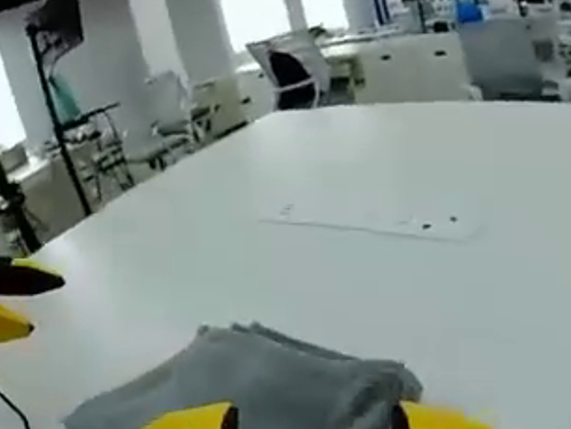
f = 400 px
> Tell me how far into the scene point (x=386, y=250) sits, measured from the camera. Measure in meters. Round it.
0.4
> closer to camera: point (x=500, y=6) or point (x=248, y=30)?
point (x=500, y=6)
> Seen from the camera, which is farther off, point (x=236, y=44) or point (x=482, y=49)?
point (x=236, y=44)
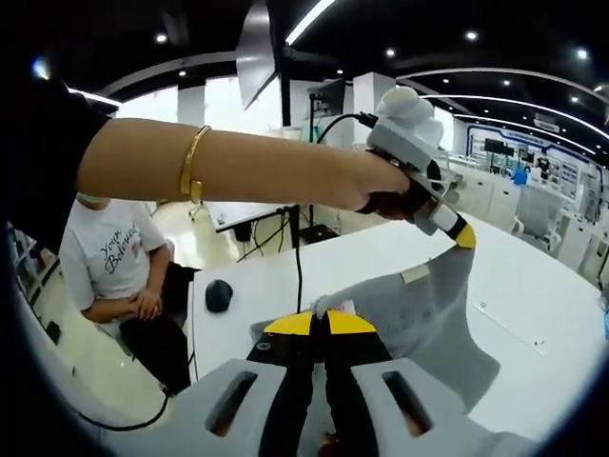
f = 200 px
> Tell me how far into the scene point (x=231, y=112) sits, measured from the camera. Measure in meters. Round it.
3.8
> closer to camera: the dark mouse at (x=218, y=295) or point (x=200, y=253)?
dark mouse at (x=218, y=295)
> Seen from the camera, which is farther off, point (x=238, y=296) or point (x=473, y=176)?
point (x=473, y=176)
